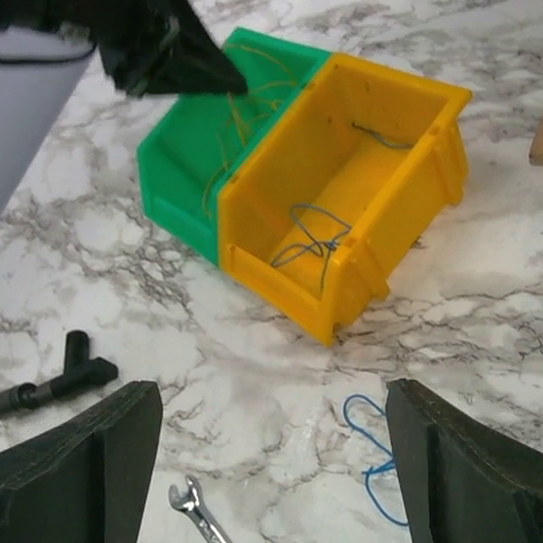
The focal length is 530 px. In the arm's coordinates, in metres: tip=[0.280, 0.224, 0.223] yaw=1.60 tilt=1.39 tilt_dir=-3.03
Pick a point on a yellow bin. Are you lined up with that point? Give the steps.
Yellow bin: pixel (324, 207)
Where the gripper would land if lowered vertically: (429, 505)
Offset right in the picture ≈ -0.050 m
Offset up in the picture ≈ 0.235 m
Picture right, in the arm's axes = (cos(yaw), sin(yaw)) = (cos(1.60), sin(1.60)) = (-0.029, 1.000)
Picture up, in the arm's axes = (-sin(yaw), cos(yaw)) = (-1.000, -0.029)
Move = offset right × picture right + offset up × picture up = -0.050 × (-0.029, 1.000) + 0.235 × (-1.000, -0.029) = (-0.234, -0.057) m
Target = tip + move = (0.280, 0.224) + (-0.234, -0.057) = (0.046, 0.167) m
Distance to move = √((-0.234)² + (-0.057)²) = 0.241 m
Lined up (within 0.02 m)? 0.241 ≥ 0.02, so no
